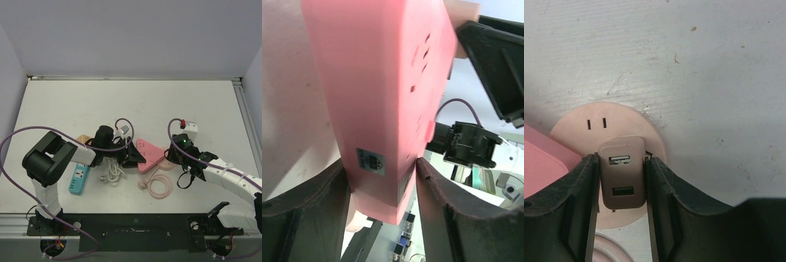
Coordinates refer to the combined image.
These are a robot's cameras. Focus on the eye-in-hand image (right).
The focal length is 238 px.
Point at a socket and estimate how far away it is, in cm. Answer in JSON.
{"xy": [626, 117], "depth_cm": 18.2}
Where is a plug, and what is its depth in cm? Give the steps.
Location: (620, 177)
Endpoints: (600, 175), (644, 171)
Size in the image = √((644 − 600)² + (175 − 171)²) = 44 px
True size ≈ 2.5 cm
Distance = focal length × true size ÷ size in the image = 238 × 2.5 ÷ 44 = 13.5 cm
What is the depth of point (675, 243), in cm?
7.0
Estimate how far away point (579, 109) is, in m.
0.19
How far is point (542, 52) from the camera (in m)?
0.22
